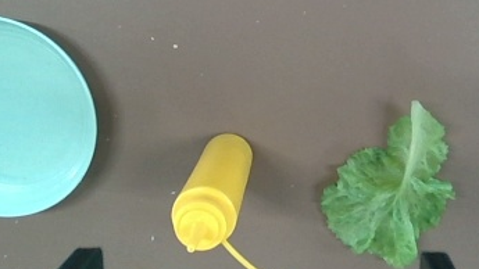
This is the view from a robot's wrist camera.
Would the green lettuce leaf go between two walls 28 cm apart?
Yep
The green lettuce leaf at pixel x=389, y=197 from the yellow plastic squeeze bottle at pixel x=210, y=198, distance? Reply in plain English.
Around 19.3 cm, point to point.
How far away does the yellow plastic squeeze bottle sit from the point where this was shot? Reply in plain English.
Around 38.4 cm.
